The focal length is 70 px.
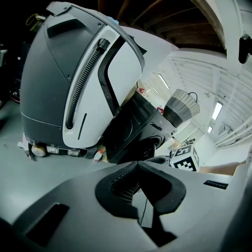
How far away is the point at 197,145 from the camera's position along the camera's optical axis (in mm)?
3552

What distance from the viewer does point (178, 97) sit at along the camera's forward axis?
72.8 cm

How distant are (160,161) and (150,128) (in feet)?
1.310

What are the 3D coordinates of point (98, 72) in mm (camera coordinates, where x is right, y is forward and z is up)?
(-132, 289, 240)

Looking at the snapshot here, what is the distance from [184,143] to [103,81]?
240.93 inches

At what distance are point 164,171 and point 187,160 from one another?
134 millimetres

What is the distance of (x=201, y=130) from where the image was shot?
3.715 metres

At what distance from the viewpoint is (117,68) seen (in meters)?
0.315

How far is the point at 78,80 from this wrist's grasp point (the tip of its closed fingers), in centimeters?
38.2

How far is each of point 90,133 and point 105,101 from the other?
0.270 meters

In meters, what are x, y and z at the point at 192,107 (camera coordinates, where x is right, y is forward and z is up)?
(0.776, 0.655, 0.220)

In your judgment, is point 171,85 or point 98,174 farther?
point 171,85

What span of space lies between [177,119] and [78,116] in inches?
38.87

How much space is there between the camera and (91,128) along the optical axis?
508 millimetres

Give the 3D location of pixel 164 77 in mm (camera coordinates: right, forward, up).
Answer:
(2023, 3296, 2687)

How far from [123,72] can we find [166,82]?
14.879ft

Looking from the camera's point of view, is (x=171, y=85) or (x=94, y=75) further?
(x=171, y=85)

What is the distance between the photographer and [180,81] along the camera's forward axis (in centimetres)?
239.5

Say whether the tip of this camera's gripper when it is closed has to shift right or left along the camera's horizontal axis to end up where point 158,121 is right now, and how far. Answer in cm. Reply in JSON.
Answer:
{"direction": "right", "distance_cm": 25.3}

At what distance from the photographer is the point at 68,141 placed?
480mm

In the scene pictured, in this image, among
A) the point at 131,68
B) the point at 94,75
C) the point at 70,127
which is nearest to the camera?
the point at 94,75

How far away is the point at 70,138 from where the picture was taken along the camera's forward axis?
468 millimetres

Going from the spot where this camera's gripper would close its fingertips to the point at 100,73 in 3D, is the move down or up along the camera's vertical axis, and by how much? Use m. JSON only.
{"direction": "up", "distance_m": 0.293}

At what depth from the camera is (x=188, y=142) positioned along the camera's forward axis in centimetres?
414.8

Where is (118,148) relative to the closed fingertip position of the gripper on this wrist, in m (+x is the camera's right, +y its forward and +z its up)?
(-0.101, 0.668, -0.192)

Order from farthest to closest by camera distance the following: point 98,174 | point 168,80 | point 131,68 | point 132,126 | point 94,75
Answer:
point 168,80 > point 132,126 > point 131,68 > point 94,75 > point 98,174

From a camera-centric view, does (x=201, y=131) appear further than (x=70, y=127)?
Yes
